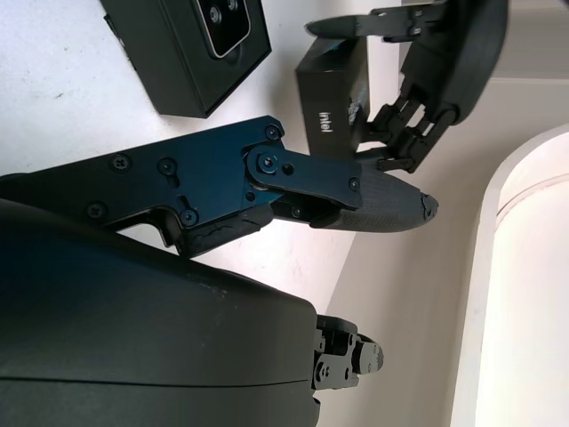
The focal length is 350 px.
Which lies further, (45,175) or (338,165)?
(338,165)

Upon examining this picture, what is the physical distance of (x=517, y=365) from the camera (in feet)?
2.291

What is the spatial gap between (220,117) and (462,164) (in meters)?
0.892

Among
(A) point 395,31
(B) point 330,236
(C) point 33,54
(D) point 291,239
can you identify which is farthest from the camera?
(B) point 330,236

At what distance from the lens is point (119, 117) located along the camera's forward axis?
7.88 inches

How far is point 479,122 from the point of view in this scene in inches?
41.80

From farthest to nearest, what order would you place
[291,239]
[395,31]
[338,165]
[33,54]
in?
1. [291,239]
2. [395,31]
3. [33,54]
4. [338,165]

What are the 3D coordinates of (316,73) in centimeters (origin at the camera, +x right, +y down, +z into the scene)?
(2.0, -11.9, 29.5)

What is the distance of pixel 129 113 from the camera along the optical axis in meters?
0.205

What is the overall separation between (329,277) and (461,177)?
1.732 feet

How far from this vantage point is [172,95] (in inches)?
7.99

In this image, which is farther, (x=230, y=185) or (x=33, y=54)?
(x=33, y=54)

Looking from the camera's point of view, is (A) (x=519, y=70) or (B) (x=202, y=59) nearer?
(B) (x=202, y=59)

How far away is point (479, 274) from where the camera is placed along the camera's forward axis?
0.702m

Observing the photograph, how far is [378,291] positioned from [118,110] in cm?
73.2

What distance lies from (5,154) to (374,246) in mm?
811

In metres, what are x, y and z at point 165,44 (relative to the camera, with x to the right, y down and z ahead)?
(-0.064, -0.086, 0.175)

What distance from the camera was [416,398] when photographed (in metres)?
0.688

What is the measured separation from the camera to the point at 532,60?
1.169 m

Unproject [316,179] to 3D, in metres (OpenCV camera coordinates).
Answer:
(0.007, -0.010, 0.096)

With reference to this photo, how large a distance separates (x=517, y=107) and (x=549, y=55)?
284mm

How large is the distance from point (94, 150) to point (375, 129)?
0.296 m

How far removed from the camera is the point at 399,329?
0.767 m
